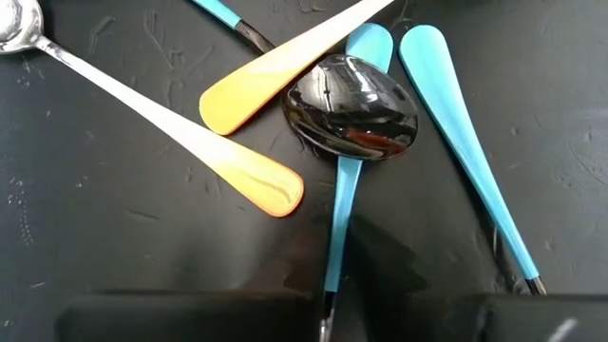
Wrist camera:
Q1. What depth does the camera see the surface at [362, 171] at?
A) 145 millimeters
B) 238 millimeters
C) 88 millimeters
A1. C)

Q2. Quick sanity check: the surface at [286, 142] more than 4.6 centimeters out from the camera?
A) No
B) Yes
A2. B)

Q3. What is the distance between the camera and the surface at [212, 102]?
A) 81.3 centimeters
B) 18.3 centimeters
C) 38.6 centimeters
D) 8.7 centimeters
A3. D)

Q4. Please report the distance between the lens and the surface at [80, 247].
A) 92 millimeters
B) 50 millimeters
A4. A)

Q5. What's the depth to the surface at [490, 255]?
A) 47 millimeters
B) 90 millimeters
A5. B)

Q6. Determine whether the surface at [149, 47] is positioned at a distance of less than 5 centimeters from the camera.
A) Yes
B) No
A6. B)

